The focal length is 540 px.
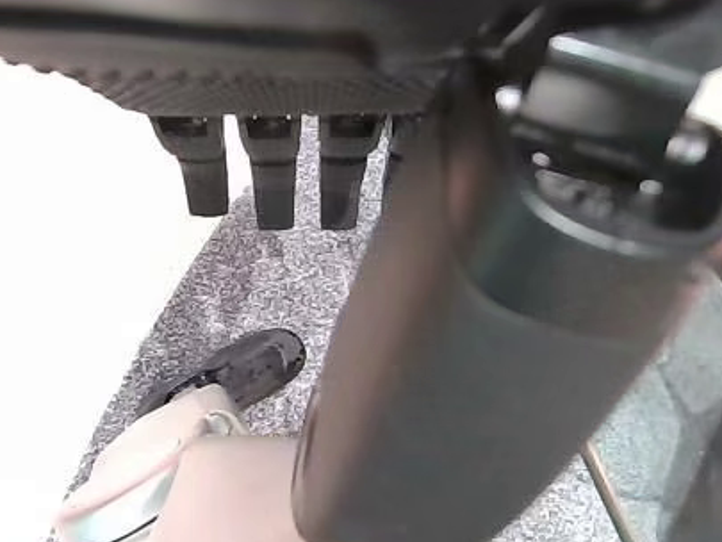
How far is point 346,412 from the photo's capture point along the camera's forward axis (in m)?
0.08

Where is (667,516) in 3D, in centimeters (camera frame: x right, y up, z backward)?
(35.2, -28.2, -67.2)

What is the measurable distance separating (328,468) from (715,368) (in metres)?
0.76

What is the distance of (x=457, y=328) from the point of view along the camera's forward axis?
6.3 cm

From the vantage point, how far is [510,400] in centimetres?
6.7

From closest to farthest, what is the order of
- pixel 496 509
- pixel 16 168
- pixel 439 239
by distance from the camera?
pixel 439 239
pixel 496 509
pixel 16 168

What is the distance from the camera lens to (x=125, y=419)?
564 millimetres

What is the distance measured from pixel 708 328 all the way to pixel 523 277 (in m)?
0.77

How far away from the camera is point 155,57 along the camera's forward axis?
65 mm

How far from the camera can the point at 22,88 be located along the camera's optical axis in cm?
57.9

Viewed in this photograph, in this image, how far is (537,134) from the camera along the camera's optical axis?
5.7 cm

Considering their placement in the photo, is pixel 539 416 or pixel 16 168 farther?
pixel 16 168

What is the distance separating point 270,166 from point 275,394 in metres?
0.46

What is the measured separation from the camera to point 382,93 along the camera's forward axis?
76mm

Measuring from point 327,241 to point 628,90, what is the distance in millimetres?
582

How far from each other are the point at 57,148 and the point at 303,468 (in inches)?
23.78

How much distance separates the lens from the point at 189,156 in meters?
0.14

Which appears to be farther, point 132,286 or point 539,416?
point 132,286

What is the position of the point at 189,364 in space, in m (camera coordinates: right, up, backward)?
(-0.188, -0.102, -0.585)

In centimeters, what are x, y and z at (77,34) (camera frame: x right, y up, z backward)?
(-3.2, 2.7, -5.8)

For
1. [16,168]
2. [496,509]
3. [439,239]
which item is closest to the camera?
[439,239]

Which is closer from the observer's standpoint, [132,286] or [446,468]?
[446,468]
